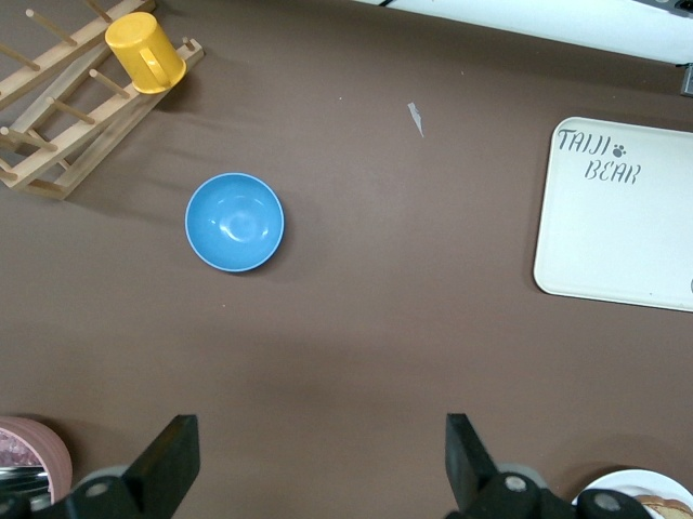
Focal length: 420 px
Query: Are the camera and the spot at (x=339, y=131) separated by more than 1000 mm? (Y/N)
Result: N.
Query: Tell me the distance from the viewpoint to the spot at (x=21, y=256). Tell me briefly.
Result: Its depth is about 619 mm.
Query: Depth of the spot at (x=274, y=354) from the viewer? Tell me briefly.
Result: Maybe 627 mm.
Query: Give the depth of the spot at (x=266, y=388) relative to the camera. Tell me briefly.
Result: About 629 mm from the camera.
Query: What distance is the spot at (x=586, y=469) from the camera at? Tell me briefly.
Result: I'd estimate 637 mm.
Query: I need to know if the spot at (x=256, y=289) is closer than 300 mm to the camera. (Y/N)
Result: N.
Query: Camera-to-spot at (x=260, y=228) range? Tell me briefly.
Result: The camera is 607 mm from the spot at (x=260, y=228).
